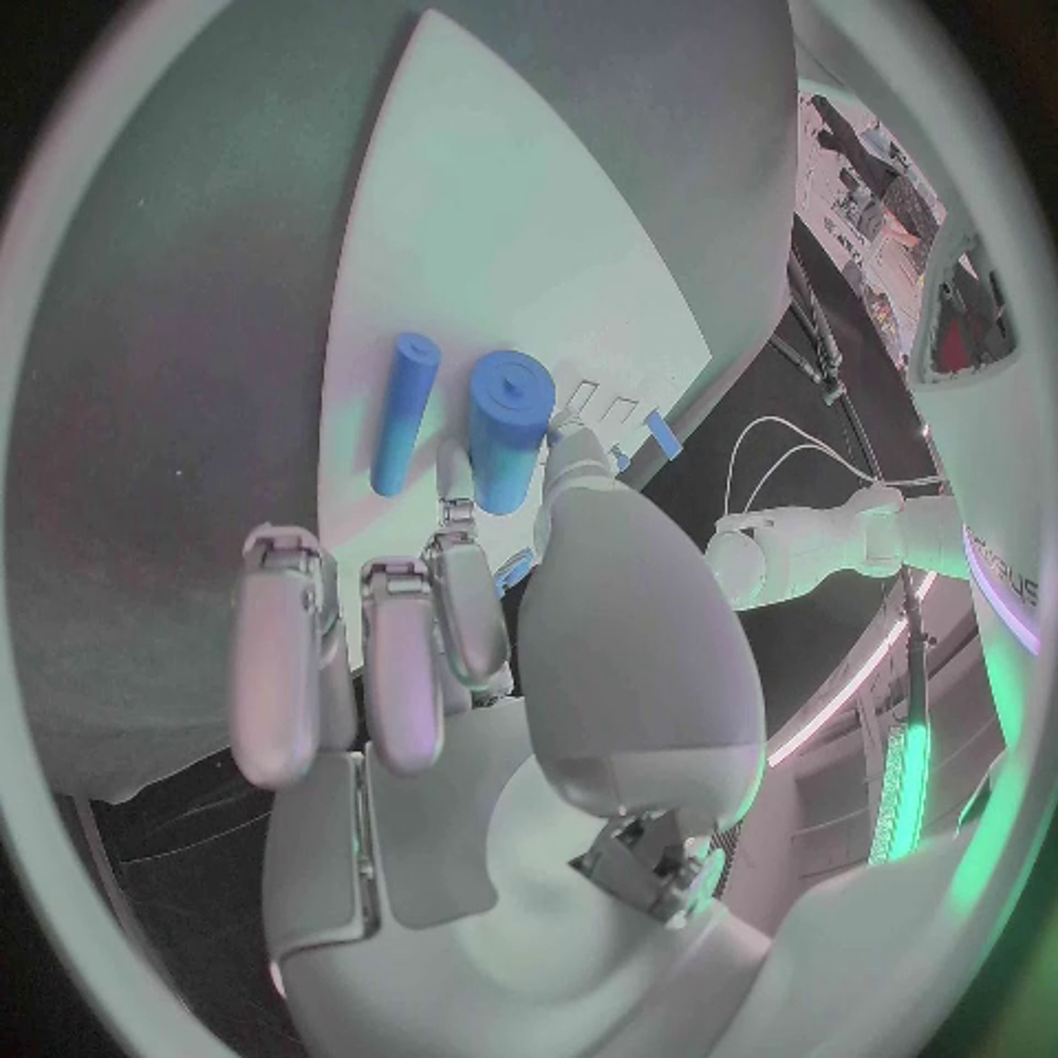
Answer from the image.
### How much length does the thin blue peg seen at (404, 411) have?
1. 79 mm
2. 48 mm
2.

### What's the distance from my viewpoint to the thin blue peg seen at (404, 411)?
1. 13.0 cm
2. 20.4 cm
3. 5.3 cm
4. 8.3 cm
4.

